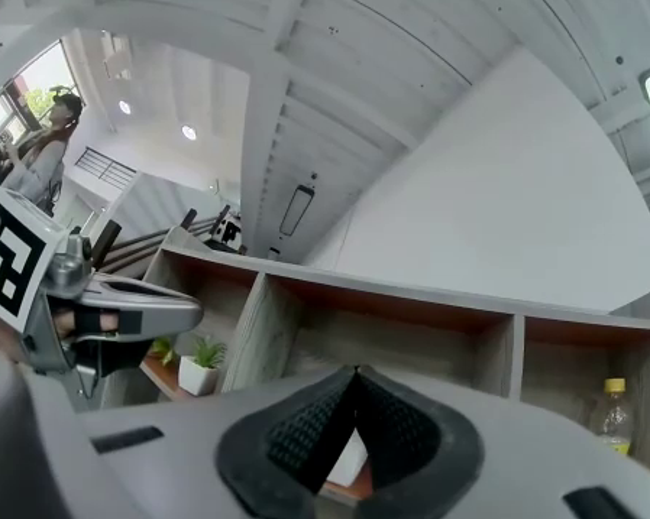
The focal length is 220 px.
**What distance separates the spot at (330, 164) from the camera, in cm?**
215.2 centimeters

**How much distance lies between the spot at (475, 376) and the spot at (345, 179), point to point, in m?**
2.289 meters

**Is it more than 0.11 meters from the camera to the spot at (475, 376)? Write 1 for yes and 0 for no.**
1

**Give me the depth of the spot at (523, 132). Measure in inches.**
20.8 inches

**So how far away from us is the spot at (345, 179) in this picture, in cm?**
228.3 centimeters

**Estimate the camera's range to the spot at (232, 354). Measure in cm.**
25.8 centimeters

